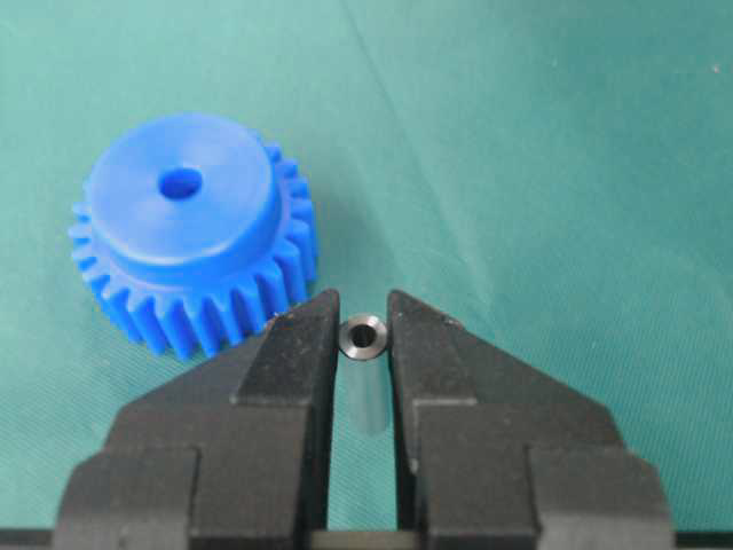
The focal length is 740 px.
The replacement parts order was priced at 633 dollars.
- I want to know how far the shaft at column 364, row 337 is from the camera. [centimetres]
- 14.8 cm
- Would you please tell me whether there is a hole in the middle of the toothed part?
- Yes, there is.
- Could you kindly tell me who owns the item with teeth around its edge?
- I'm sorry, but the photo doesn't show who owns it.
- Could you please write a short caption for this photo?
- A blue toothed gear and a small metal cylinder rest on a green surface in front of a black gripper.
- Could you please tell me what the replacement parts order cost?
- The replacement parts order was priced at 633 dollars.
